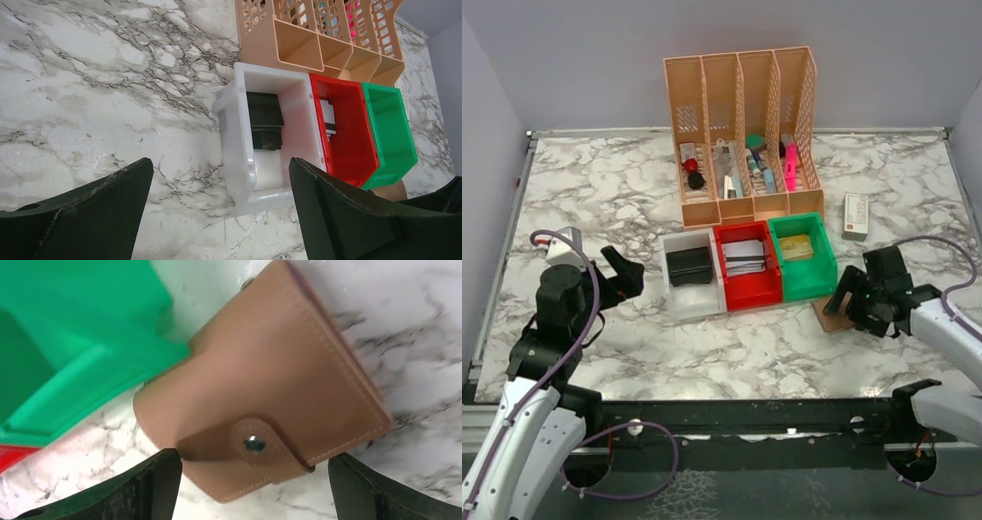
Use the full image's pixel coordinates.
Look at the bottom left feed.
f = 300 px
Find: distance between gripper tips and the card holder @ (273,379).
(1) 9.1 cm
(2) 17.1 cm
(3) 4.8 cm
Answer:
(3)
